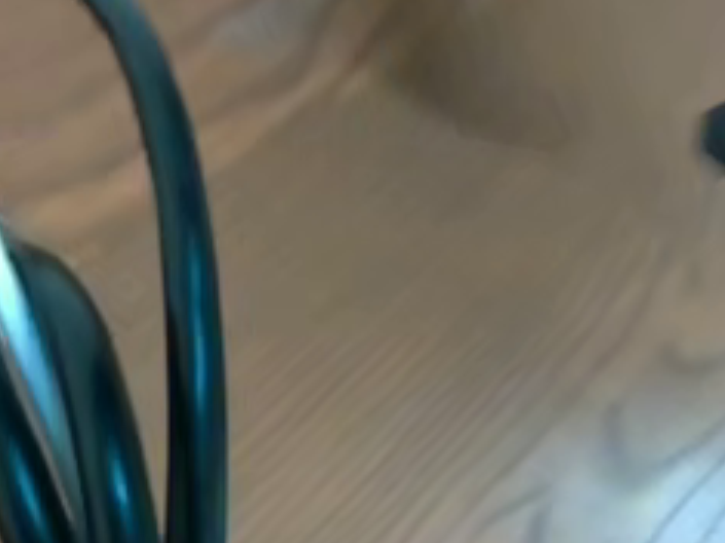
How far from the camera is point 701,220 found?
578 mm

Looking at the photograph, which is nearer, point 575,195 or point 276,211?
point 276,211

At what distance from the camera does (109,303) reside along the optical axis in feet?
1.028

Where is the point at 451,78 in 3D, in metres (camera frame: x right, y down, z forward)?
(0.038, -0.087, 0.473)

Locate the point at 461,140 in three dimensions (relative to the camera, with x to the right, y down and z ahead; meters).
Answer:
(0.041, -0.058, 0.462)

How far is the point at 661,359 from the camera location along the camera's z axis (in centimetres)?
51.1

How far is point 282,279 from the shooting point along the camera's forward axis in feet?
1.202

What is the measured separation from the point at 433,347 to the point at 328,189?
0.075m

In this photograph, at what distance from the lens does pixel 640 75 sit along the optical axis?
0.587m

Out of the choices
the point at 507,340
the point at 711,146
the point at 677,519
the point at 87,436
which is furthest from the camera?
the point at 677,519

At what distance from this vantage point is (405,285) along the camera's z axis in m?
0.410

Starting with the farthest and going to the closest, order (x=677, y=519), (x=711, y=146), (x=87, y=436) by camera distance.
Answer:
1. (x=677, y=519)
2. (x=711, y=146)
3. (x=87, y=436)

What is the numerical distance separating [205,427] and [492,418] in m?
0.340

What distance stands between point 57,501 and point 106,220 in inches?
10.11

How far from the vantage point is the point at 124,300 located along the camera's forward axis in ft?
1.042

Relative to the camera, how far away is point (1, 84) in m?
0.312

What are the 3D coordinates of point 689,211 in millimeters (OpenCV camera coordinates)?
(168, -31, 573)

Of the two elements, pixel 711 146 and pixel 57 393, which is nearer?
pixel 57 393

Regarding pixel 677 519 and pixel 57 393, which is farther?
pixel 677 519

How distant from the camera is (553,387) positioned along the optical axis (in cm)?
45.0

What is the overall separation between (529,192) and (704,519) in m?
0.170

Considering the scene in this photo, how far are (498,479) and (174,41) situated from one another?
0.211 meters

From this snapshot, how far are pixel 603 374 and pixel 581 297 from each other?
0.118 ft
